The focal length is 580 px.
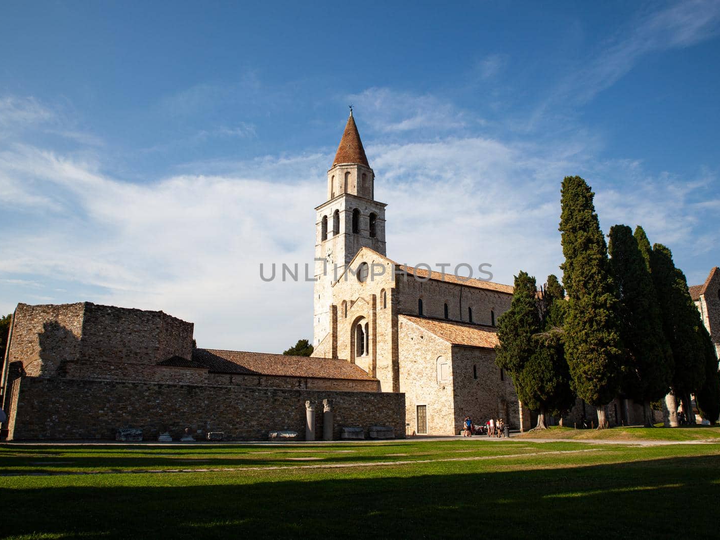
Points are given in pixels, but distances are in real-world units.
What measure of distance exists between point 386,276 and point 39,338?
20.5m

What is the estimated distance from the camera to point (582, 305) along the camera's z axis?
27304 mm

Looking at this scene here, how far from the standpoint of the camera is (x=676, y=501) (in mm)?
7464

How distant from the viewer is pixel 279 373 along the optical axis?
33.9m

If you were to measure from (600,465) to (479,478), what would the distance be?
11.7ft

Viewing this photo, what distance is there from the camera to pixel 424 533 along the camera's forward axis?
584 cm

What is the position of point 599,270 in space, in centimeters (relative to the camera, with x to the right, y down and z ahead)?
(1147, 3, 2741)

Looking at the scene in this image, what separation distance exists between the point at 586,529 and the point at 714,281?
49.0 meters

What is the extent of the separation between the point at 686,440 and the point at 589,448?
6.86m

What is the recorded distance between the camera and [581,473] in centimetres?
1080

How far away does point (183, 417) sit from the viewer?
2465 centimetres

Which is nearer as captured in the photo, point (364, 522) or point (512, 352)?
point (364, 522)

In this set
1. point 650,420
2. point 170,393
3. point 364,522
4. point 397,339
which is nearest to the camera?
point 364,522

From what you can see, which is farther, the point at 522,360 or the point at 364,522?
the point at 522,360

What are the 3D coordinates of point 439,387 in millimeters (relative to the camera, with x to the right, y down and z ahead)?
(4660, 6862, 33580)

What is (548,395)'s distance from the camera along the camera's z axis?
30444 mm

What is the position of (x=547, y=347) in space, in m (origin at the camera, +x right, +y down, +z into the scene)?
(10.07, 4.18, 30.80)

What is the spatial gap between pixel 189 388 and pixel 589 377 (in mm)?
18114

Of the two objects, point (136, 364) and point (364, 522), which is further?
point (136, 364)

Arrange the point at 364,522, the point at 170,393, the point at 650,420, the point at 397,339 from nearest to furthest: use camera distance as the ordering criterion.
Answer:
the point at 364,522 < the point at 170,393 < the point at 650,420 < the point at 397,339

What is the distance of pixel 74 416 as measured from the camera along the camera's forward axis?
2234cm

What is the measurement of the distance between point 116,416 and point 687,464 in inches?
790

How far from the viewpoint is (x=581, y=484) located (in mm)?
9264
